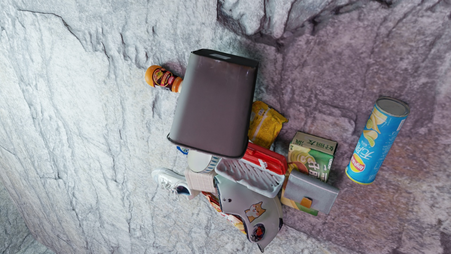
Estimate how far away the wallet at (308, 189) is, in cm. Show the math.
Edges: (286, 182), (334, 201)
Real size across the line of sight ≈ 13.8 cm
Size in pixels = √((334 − 286)² + (201 − 182)²) = 52 px
Focal length ≈ 320 px
Distance from the camera = focal length × real size / size in pixels = 320 × 13.8 / 52 = 84.9 cm
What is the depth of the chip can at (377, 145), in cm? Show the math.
Edges: (396, 99), (353, 181)
Real size across the line of sight ≈ 21.4 cm
Size in pixels = √((396 − 353)² + (181 − 99)²) = 93 px
Distance from the camera = focal length × real size / size in pixels = 320 × 21.4 / 93 = 73.6 cm
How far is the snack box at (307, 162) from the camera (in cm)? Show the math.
Edges: (316, 136), (294, 208)
Real size across the line of sight ≈ 21.0 cm
Size in pixels = √((316 − 294)² + (208 − 136)²) = 75 px
Distance from the camera = focal length × real size / size in pixels = 320 × 21.0 / 75 = 89.6 cm
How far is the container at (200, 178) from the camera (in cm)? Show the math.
Edges: (185, 170), (216, 174)
Real size across the line of sight ≈ 11.0 cm
Size in pixels = √((216 − 185)² + (174 − 170)²) = 31 px
Distance from the camera = focal length × real size / size in pixels = 320 × 11.0 / 31 = 113.5 cm
